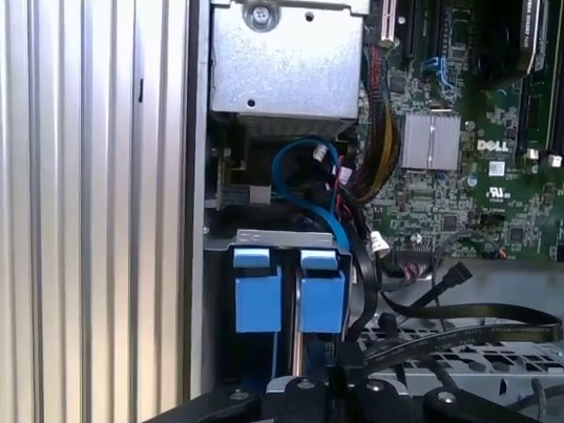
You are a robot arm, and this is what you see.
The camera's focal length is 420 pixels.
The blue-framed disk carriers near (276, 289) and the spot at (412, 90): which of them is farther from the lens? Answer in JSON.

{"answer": "spot at (412, 90)"}

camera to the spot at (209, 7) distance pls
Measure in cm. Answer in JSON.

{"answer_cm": 17.2}

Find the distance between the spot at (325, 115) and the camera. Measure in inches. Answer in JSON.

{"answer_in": 7.0}

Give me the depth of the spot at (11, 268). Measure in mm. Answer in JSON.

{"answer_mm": 340}

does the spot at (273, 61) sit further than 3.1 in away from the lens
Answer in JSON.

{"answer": true}

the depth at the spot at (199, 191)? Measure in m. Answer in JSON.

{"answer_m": 0.173}

